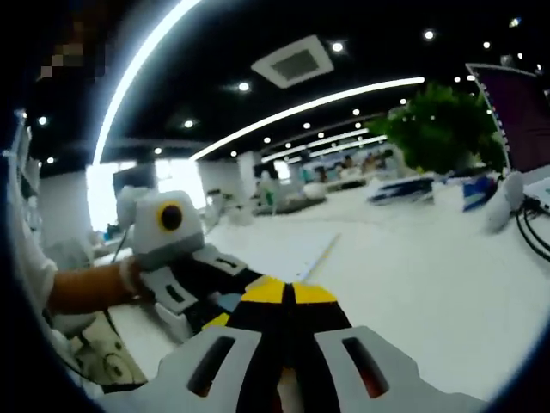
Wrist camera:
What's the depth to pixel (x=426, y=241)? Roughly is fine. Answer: It's roughly 18 cm from the lens.
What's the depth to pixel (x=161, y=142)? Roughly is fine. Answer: It's roughly 356 cm from the lens.
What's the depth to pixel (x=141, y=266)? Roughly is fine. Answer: It's roughly 12 cm from the lens.
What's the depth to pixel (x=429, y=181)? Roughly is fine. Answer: It's roughly 44 cm from the lens.
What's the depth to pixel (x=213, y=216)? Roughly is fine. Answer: It's roughly 89 cm from the lens.
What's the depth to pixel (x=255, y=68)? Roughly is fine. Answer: It's roughly 214 cm from the lens.
